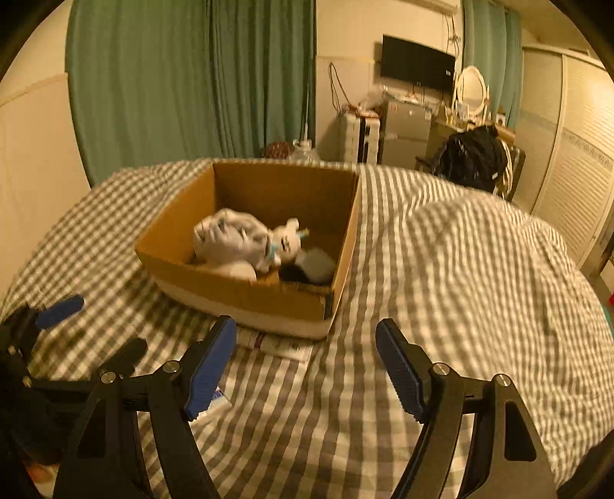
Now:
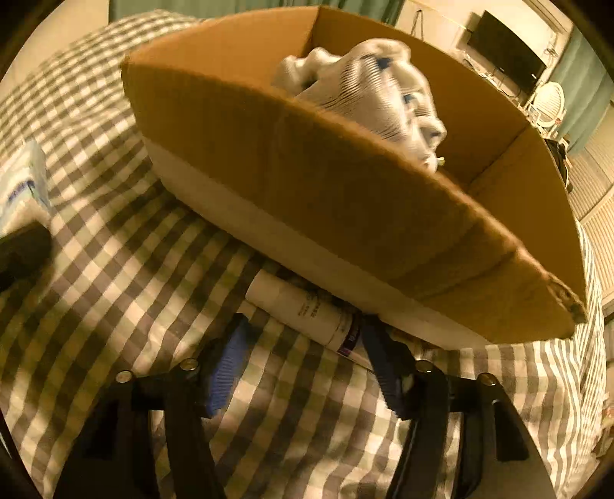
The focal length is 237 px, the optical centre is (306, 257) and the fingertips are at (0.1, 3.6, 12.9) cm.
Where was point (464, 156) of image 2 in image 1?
[332, 217]
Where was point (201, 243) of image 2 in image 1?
[189, 319]
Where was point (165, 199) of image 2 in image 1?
[167, 300]
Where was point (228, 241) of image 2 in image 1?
[201, 315]
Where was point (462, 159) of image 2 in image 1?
[331, 219]
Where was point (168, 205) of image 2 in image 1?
[171, 304]
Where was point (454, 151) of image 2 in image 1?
[324, 217]
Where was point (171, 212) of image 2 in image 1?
[173, 307]
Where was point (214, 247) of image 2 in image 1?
[196, 319]
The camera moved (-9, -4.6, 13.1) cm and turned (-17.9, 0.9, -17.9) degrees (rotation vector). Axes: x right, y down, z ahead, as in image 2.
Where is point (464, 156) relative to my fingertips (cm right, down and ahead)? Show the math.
Same point in image 1: (332, 217)
Lens distortion: too large to triangulate
Depth by eye ≈ 17.3 cm
Right of the camera ≈ 14.9 cm
Down from the camera ≈ -9.5 cm
Offset = (right, down, depth) − fingertips = (14.9, -9.5, 17.3) − (0.1, 3.6, 12.9) = (14.8, -13.1, 4.4) cm
Is that point where the fingertips would close? no
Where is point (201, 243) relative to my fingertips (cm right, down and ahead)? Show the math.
Same point in image 1: (189, 319)
Lens distortion: too large to triangulate
Depth by eye ≈ 13.5 cm
Right of the camera ≈ -6.4 cm
Down from the camera ≈ -0.8 cm
Offset = (right, down, depth) − fingertips = (-6.4, -0.8, 13.5) − (0.1, 3.6, 12.9) = (-6.5, -4.4, 0.6) cm
Is that point where the fingertips would close? no
